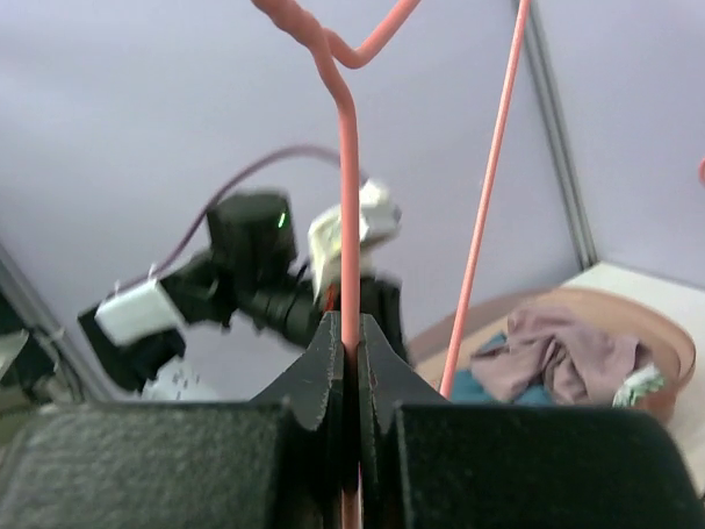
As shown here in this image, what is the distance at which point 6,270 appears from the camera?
2.344 ft

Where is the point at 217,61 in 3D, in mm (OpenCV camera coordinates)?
(-220, -332, 741)

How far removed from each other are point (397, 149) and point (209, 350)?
0.52 m

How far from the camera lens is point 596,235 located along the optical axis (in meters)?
1.00

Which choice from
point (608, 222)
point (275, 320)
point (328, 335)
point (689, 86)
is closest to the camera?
point (328, 335)

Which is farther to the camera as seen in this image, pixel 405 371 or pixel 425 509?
pixel 405 371

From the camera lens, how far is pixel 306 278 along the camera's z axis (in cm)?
38.4

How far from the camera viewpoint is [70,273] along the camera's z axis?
29.70 inches

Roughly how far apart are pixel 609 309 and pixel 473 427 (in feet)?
2.55

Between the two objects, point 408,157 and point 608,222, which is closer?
point 408,157

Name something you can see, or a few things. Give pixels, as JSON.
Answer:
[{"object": "wire", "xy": [349, 202]}]

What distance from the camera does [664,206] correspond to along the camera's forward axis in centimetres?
79.6

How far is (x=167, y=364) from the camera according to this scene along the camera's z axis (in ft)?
1.94

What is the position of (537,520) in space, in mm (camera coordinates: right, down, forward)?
(12, 16, 29)

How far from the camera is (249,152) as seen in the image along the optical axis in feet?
2.59

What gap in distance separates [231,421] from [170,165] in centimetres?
80.3

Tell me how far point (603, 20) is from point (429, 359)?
635 mm

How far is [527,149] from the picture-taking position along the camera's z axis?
94.5cm
